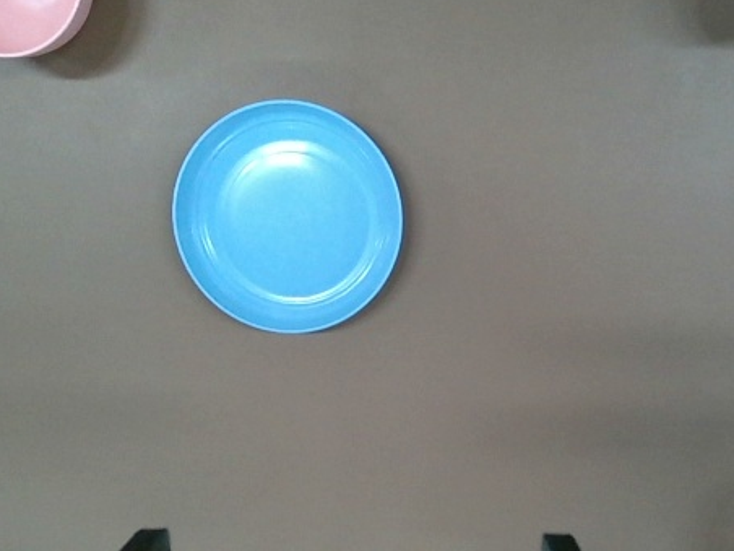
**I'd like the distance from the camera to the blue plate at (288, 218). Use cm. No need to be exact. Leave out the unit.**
57

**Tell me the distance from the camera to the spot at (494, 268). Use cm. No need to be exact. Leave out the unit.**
56

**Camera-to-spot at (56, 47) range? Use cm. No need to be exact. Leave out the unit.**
53

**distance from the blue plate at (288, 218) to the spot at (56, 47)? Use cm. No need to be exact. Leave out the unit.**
23

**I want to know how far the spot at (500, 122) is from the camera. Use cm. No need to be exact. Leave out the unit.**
55

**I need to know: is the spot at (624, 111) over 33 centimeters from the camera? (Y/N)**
Y

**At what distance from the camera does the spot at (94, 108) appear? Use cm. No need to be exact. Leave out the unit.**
57

